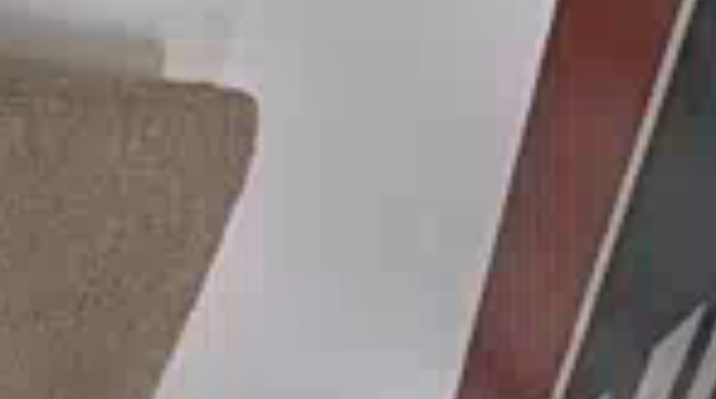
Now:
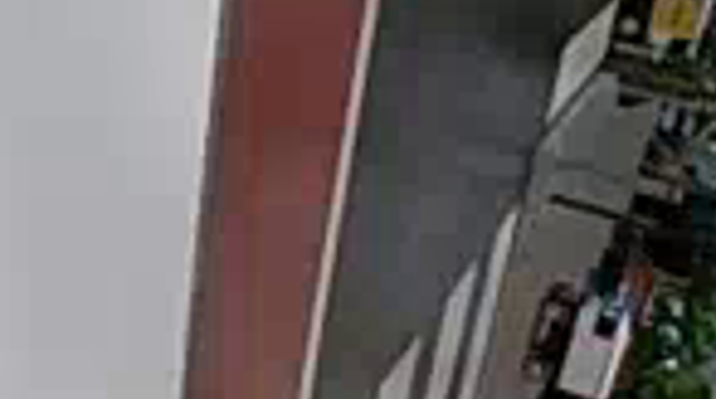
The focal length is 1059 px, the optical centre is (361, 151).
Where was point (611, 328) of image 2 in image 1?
out of view
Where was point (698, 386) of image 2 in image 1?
out of view
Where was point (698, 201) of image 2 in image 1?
out of view
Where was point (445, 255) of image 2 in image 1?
out of view
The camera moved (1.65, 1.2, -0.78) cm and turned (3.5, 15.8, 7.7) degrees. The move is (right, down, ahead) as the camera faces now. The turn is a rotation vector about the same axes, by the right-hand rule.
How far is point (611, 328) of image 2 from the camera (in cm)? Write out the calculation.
Same point in image 1: out of view, so can't triangulate
Estimated depth ≈ 783.1 cm
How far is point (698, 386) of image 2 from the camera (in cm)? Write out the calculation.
Same point in image 1: out of view, so can't triangulate
Estimated depth ≈ 953.5 cm
